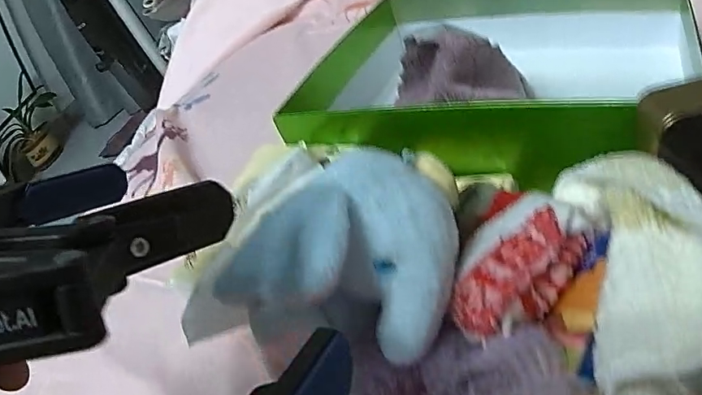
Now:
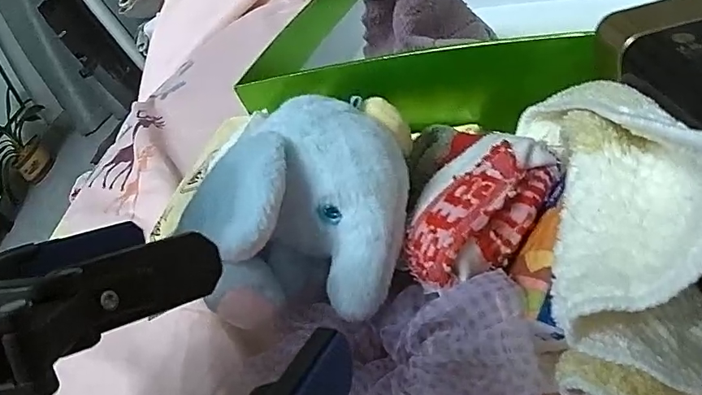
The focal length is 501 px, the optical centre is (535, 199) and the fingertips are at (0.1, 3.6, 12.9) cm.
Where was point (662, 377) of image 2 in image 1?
out of view
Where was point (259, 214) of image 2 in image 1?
[323, 269]
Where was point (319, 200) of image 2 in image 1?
[377, 255]
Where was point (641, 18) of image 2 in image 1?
[681, 97]
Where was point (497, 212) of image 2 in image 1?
[541, 273]
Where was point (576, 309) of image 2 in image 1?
[617, 372]
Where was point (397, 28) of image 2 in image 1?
[437, 73]
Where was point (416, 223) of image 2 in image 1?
[464, 278]
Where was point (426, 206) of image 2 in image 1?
[473, 262]
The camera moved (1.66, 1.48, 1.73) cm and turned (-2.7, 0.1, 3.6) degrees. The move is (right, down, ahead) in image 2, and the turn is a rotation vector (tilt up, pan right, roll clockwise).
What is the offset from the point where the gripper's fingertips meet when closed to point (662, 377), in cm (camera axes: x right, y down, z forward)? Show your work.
Match in image 1: out of view, so can't triangulate
Depth ≈ 13.4 cm
Right of the camera ≈ 3.7 cm
Down from the camera ≈ 5.1 cm
From the fingertips = (right, down, depth) − fingertips = (3.7, 5.1, 13.4) − (0.1, 3.6, 12.9) = (3.6, 1.5, 0.5) cm
Would the fingertips close on that exact spot? maybe
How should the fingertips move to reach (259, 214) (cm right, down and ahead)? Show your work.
Match in image 1: (323, 269)
Lens distortion: too large to triangulate
Depth ≈ 13.9 cm
Right of the camera ≈ -8.6 cm
Down from the camera ≈ 0.4 cm
From the fingertips = (right, down, depth) − fingertips = (-8.6, 0.4, 13.9) − (0.1, 3.6, 12.9) = (-8.7, -3.2, 1.0) cm
Would the fingertips close on that exact spot? no
